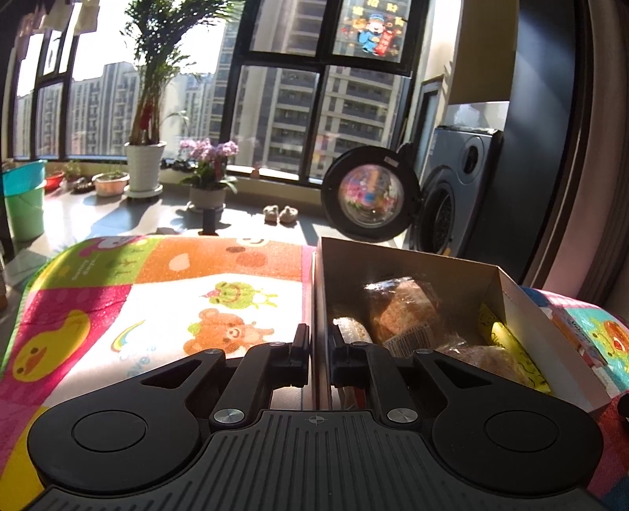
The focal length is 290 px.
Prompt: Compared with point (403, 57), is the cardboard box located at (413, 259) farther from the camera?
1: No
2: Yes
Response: 1

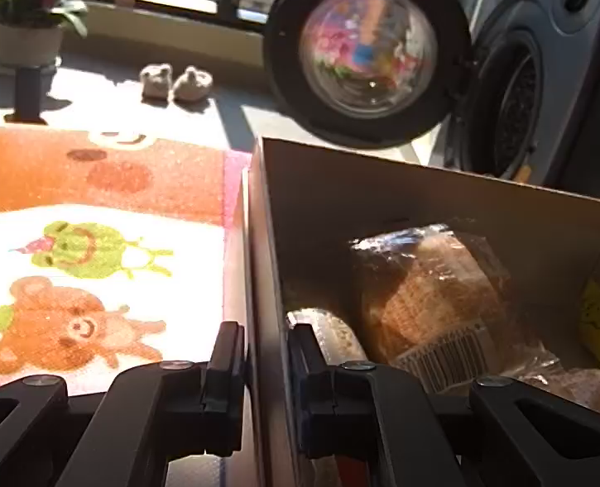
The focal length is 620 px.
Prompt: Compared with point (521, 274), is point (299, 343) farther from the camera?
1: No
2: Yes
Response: 1

